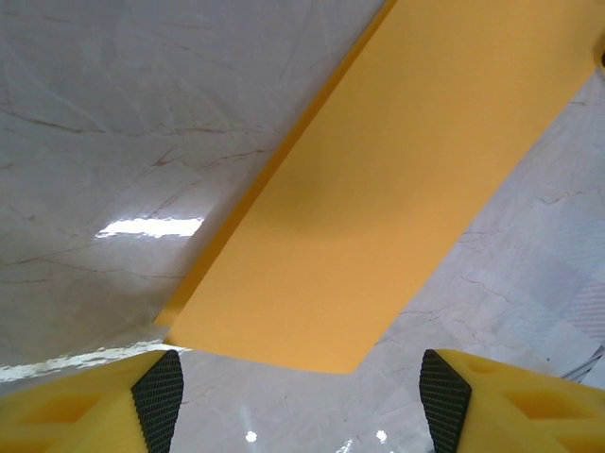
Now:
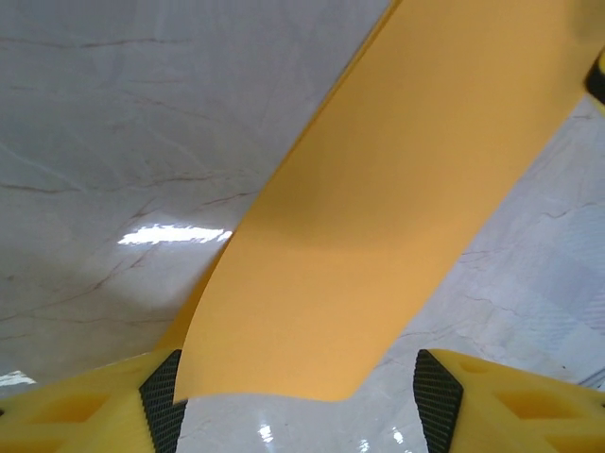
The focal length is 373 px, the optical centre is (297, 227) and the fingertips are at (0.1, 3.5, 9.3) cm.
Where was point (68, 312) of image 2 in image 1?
[85, 260]
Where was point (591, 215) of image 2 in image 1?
[581, 204]
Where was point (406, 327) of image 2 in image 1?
[406, 305]
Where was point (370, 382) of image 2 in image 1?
[368, 359]
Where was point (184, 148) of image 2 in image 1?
[207, 98]
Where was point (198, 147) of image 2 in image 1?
[220, 98]
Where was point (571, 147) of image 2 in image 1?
[566, 133]
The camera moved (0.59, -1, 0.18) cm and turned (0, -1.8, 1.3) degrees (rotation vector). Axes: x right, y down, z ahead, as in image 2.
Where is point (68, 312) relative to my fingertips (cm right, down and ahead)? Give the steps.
Same point in image 1: (85, 260)
Lens distortion: small
Corrected for the turn = (85, 260) rotated by (0, 1.8, -1.3) degrees = (101, 264)
Parallax in y = 264 - 312 = -48 px
Pixels from centre = 264 - 227 = 37 px
Depth = (focal length * move down - pixels from centre * move ahead) / parallax = (373 * (-1) - 37 * 0.18) / (-48) = (-373 - 6.66) / (-48) = -379.66 / (-48) = 7.9 cm
Right of the camera = (x - centre x) * depth / focal length = (68 - 297) * 7.9 / 373 = -4.9 cm
Down from the camera = (y - centre y) * depth / focal length = (312 - 227) * 7.9 / 373 = 1.8 cm
From the fingertips = (right, down, depth) - fingertips = (-4.9, 1.8, 7.9) - (0.1, 3.5, 9.3) = (-5.0, -1.7, -1.4) cm
Would the fingertips close on that exact spot? no
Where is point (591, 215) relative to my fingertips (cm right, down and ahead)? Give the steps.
Same point in image 1: (581, 204)
Lens distortion: small
Corrected for the turn = (581, 204) rotated by (0, 1.8, -1.3) degrees = (599, 197)
Parallax in y = 197 - 215 = -18 px
Pixels from centre = 197 - 227 = -30 px
Depth = (focal length * move down - pixels from centre * move ahead) / parallax = (373 * (-1) - (-30) * 0.18) / (-18) = (-373 - (-5.4)) / (-18) = -367.6 / (-18) = 20.4 cm
Right of the camera ≈ 16.4 cm
Down from the camera ≈ -0.7 cm
From the fingertips = (right, down, depth) - fingertips = (16.4, -0.7, 20.4) - (0.1, 3.5, 9.3) = (16.3, -4.2, 11.1) cm
Would the fingertips close on that exact spot? no
